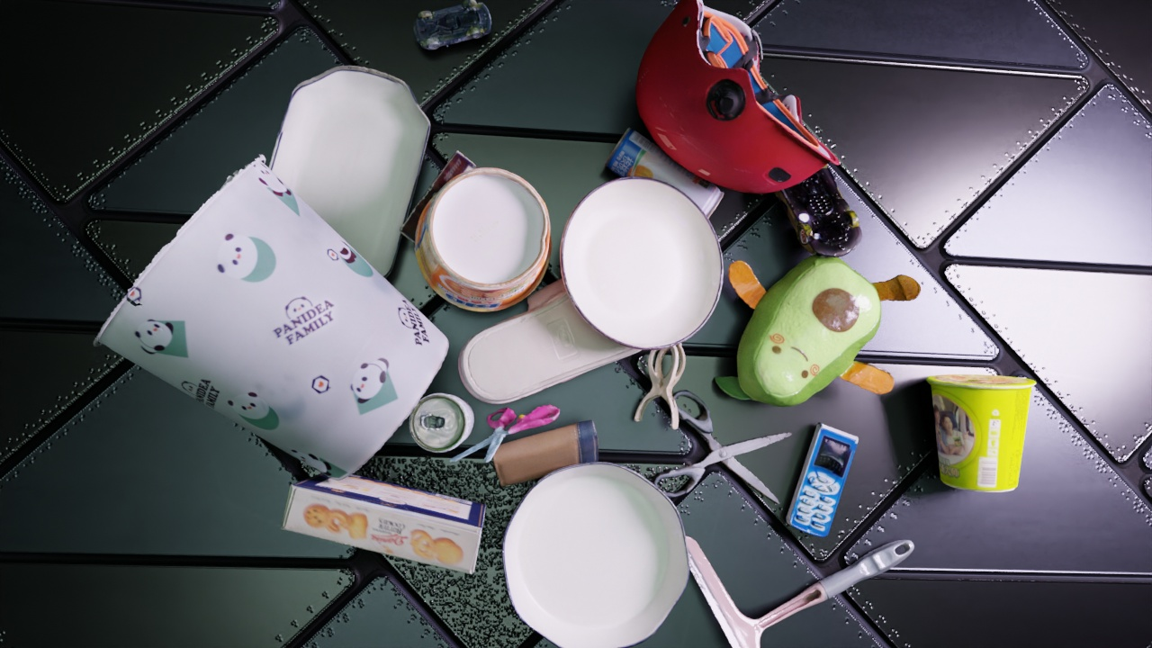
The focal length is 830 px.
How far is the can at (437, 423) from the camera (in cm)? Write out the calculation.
Edge pixels: (408, 422), (474, 422)
True span across the view ≈ 6.8 cm
Apparent span = 474 - 408 = 66 px
Depth = focal length · true span / apparent span = 830 · 6.8 / 66 = 85.5 cm
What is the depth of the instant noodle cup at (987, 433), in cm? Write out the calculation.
Edge pixels: (980, 374), (980, 491)
True span across the view ≈ 13.3 cm
Apparent span = 491 - 374 = 117 px
Depth = focal length · true span / apparent span = 830 · 13.3 / 117 = 94.4 cm
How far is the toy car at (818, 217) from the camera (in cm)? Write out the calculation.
Edge pixels: (804, 180), (844, 255)
True span across the view ≈ 9.9 cm
Apparent span = √((844 - 804)² + (255 - 180)²) = 85 px
Depth = focal length · true span / apparent span = 830 · 9.9 / 85 = 96.7 cm
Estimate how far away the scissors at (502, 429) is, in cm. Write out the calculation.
Edge pixels: (451, 462), (542, 405)
True span across the view ≈ 11.5 cm
Apparent span = √((542 - 451)² + (462 - 405)²) = 107 px
Depth = focal length · true span / apparent span = 830 · 11.5 / 107 = 89.2 cm
